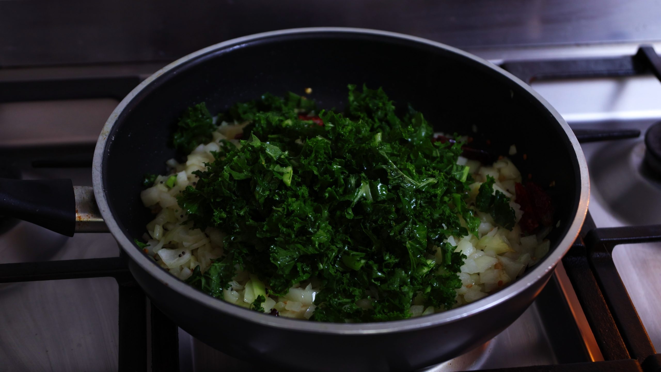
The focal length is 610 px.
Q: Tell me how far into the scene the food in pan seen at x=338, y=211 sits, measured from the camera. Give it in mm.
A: Roughly 345 mm.
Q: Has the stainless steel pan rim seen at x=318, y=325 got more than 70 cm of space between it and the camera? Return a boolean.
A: False
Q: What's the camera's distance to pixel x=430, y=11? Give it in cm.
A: Roughly 49.8 cm.
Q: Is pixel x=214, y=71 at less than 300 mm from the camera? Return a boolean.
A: False
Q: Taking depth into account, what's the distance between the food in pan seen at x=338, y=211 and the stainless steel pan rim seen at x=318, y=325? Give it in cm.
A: Roughly 8.4 cm.
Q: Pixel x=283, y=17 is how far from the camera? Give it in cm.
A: Roughly 48.9 cm.
